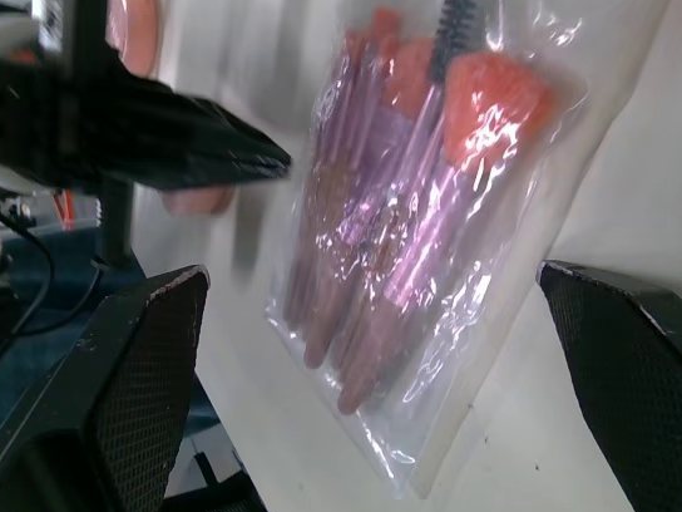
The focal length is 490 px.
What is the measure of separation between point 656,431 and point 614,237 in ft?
0.12

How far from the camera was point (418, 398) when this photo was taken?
136 millimetres

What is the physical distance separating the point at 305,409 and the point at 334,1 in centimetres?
14.1

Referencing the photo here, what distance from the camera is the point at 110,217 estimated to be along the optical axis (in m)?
0.18

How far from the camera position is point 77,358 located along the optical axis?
0.06 metres

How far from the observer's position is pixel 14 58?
0.453 feet

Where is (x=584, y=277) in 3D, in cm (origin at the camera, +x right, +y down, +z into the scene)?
(4.3, 0.4, 8.8)

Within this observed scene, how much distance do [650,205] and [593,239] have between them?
0.038ft

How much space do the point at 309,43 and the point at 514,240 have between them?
10.1cm

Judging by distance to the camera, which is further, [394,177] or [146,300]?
[394,177]

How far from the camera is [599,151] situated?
92mm

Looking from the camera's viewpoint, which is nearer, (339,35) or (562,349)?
(562,349)

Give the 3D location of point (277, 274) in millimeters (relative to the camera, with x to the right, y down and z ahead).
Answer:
(-24, 7, 191)

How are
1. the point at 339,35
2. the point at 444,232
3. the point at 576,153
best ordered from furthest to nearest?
the point at 339,35 > the point at 444,232 > the point at 576,153

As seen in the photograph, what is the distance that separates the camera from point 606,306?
0.08 m

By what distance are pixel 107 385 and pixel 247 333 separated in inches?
6.34

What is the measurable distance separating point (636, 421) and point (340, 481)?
0.392ft

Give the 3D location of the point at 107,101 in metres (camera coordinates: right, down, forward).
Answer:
(-0.074, -0.049, 0.151)

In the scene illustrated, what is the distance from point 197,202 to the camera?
22.1cm

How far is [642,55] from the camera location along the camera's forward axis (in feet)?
0.28

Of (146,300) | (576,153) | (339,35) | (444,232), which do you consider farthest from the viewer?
(339,35)

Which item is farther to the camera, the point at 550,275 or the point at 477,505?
the point at 477,505

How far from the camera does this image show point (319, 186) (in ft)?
0.53
